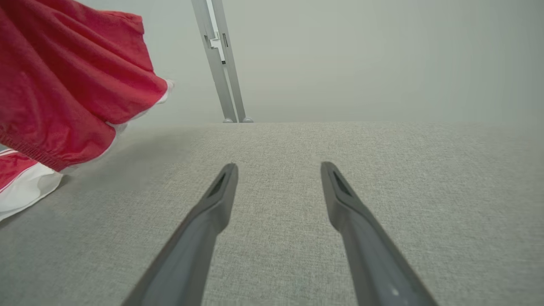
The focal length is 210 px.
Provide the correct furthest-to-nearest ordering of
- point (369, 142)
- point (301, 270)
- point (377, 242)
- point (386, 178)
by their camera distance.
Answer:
point (369, 142) → point (386, 178) → point (301, 270) → point (377, 242)

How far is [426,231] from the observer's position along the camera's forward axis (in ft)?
0.59

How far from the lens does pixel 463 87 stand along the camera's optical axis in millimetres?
544

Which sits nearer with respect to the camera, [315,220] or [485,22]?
[315,220]

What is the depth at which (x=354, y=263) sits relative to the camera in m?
0.07

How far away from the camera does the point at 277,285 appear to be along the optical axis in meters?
0.16

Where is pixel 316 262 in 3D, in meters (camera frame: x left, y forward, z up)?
(-0.036, 0.168, -0.089)

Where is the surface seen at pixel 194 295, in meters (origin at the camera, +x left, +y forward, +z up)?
(0.022, 0.060, -0.042)

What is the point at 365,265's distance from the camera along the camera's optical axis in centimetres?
6.2

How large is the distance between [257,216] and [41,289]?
207 mm

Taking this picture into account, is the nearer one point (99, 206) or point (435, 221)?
point (435, 221)

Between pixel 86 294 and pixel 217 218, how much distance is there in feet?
0.61

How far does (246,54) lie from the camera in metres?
0.61

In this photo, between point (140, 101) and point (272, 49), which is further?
point (272, 49)

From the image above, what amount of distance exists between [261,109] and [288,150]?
43.3cm

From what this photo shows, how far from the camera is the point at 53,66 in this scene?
195 millimetres

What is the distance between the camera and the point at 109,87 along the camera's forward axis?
0.22m

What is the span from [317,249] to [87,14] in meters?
0.32

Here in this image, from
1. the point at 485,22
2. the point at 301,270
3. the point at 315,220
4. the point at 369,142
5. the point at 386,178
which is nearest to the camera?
the point at 301,270

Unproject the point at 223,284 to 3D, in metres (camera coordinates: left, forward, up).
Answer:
(0.037, 0.163, -0.103)

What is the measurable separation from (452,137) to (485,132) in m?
0.06

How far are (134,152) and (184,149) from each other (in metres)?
0.09

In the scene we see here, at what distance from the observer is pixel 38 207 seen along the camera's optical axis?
27.0 cm
